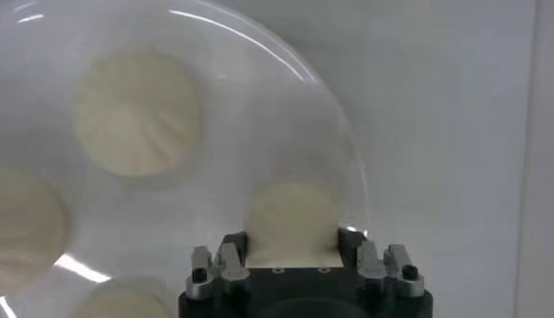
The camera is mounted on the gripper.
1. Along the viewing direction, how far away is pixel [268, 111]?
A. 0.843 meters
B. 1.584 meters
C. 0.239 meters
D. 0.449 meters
C. 0.239 meters
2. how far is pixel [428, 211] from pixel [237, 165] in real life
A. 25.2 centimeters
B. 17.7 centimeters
B. 17.7 centimeters
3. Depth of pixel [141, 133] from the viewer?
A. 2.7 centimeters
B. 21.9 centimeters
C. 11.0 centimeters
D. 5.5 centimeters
B. 21.9 centimeters
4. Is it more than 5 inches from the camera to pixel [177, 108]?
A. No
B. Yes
B. Yes
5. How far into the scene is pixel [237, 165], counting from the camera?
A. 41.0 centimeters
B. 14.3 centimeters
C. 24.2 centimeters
C. 24.2 centimeters
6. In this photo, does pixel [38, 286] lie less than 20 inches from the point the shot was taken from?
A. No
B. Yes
B. Yes
